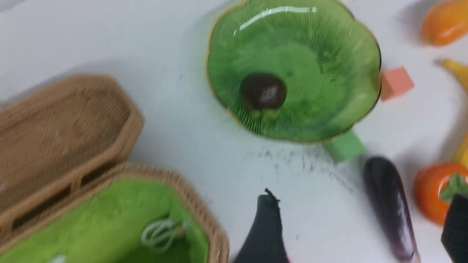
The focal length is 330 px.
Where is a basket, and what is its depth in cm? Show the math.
Location: (70, 128)
Opposite edges: (114, 80), (114, 235)
Span in the image = 235 - 80 = 155 px
Actual span ≈ 18.6 cm
Depth = focal length × actual span / span in the image = 330 × 18.6 / 155 = 39.6 cm
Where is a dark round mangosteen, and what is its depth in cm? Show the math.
Location: (264, 92)
Opposite edges: (241, 91), (286, 91)
Span in the image = 286 - 241 = 45 px
Actual span ≈ 6.0 cm
Depth = focal length × actual span / span in the image = 330 × 6.0 / 45 = 44.0 cm
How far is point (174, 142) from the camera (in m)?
0.472
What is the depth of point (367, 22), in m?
0.563
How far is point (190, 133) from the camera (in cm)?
47.7
